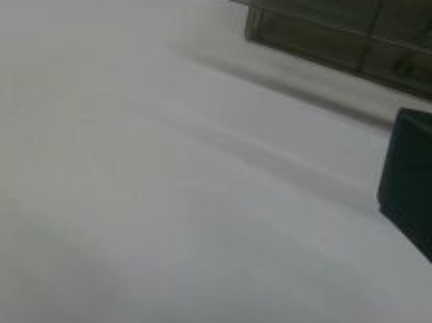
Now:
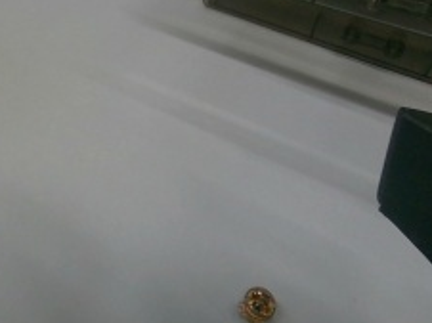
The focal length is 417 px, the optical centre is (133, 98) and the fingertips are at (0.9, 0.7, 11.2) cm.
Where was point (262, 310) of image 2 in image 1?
out of view
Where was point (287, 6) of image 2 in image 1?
[331, 39]
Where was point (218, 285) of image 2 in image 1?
out of view
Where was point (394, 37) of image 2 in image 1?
out of view
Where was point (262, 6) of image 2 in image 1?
[305, 39]
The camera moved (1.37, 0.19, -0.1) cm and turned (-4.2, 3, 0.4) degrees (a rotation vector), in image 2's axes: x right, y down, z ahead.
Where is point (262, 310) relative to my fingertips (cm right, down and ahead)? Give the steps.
Match in image 1: out of view, so can't triangulate
Depth: about 15.4 cm
Right of the camera = (x - centre x) * depth / focal length = (262 - 133) * 15.4 / 417 = 4.8 cm
Down from the camera = (y - centre y) * depth / focal length = (310 - 98) * 15.4 / 417 = 7.8 cm
Offset = (right, down, depth) - fingertips = (4.8, 7.8, 15.4) - (0.9, 0.7, 11.2) = (3.9, 7.1, 4.2) cm
If I closed now, would that point be between the fingertips? no
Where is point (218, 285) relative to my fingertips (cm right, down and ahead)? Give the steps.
Match in image 1: out of view, so can't triangulate
Depth: about 16.8 cm
Right of the camera = (x - centre x) * depth / focal length = (218 - 133) * 16.8 / 417 = 3.4 cm
Down from the camera = (y - centre y) * depth / focal length = (285 - 98) * 16.8 / 417 = 7.5 cm
Offset = (right, down, depth) - fingertips = (3.4, 7.5, 16.8) - (0.9, 0.7, 11.2) = (2.5, 6.8, 5.6) cm
If I closed now, would that point be between the fingertips? no
